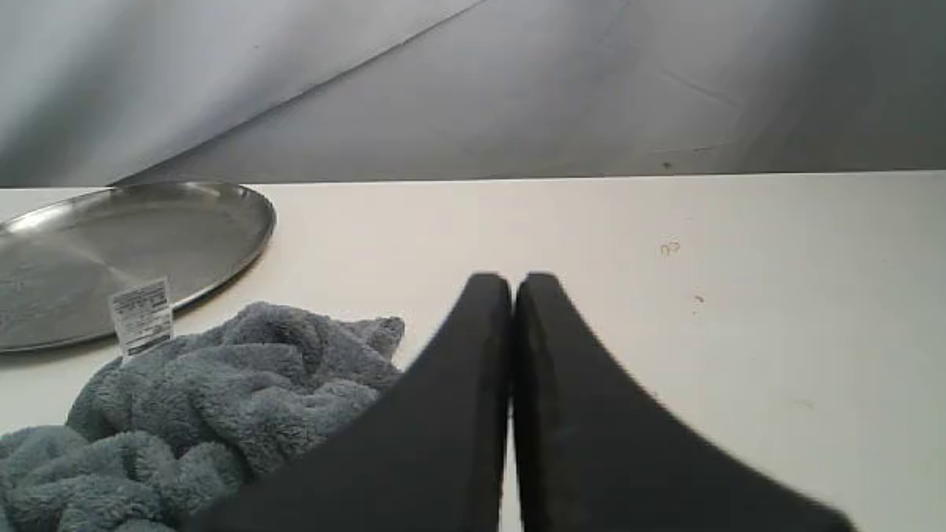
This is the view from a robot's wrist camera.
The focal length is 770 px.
1. Say the depth of the tag @ <139, 314>.
~43.2 centimetres
2. The towel @ <189, 413>: how do the jaws need to move on all three axes to get there?
Left by 14.0 centimetres; down by 16.0 centimetres; forward by 19.1 centimetres
3. Should the end effector go left or right so it's aligned with the tag @ <139, 314>?
Left
